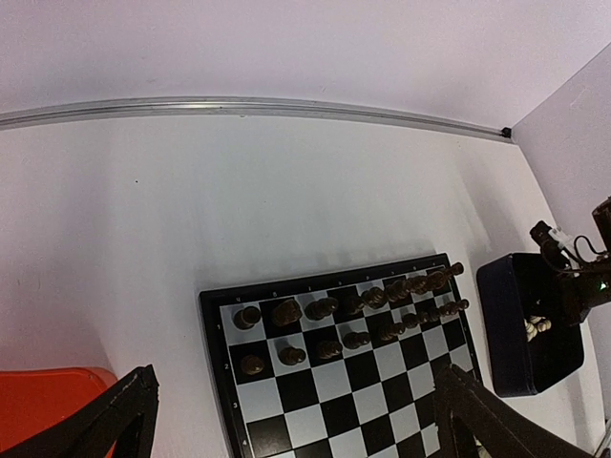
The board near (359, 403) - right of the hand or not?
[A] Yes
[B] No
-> [A] Yes
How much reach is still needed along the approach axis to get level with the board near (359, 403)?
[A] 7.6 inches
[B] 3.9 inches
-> [B] 3.9 inches
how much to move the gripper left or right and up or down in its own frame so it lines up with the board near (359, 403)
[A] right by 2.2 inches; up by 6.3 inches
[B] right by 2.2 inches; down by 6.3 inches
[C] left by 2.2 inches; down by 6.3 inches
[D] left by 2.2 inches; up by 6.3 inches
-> [B] right by 2.2 inches; down by 6.3 inches
